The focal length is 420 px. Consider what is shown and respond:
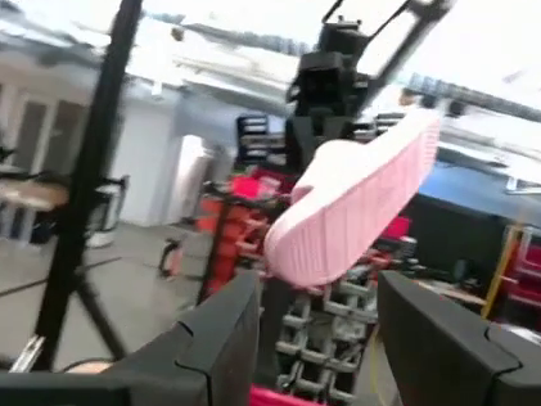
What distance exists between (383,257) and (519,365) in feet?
7.547

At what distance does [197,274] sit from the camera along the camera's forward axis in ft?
9.743

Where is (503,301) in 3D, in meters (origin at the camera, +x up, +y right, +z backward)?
(-1.081, 2.557, -4.483)

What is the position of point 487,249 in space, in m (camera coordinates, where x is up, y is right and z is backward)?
(-0.532, 2.459, -4.646)

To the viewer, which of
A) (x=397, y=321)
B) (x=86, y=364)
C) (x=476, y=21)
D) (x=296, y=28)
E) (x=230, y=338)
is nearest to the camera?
(x=230, y=338)

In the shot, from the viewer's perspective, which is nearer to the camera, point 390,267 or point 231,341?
point 231,341

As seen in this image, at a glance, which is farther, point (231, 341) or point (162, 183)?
point (162, 183)

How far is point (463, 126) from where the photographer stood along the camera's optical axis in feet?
15.209

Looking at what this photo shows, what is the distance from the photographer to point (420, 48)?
2371 mm

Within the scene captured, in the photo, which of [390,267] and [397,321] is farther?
[390,267]

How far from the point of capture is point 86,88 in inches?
195.38

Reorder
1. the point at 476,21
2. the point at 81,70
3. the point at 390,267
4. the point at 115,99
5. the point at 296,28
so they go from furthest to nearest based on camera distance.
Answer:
the point at 81,70, the point at 296,28, the point at 476,21, the point at 390,267, the point at 115,99

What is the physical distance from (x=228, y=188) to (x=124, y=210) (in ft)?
10.496

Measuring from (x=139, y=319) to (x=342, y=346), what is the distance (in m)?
1.796

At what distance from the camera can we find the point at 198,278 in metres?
2.952

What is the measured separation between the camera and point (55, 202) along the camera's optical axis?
4412 millimetres

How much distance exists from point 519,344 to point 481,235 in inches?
204.80

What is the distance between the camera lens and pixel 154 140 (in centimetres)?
544.9

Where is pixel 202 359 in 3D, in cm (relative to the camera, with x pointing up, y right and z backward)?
(-2.3, -1.0, -6.0)

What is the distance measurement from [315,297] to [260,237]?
1.594ft

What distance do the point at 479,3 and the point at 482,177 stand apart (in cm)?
266.6

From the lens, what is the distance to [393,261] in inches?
90.56

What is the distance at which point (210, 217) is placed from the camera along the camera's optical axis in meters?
2.914
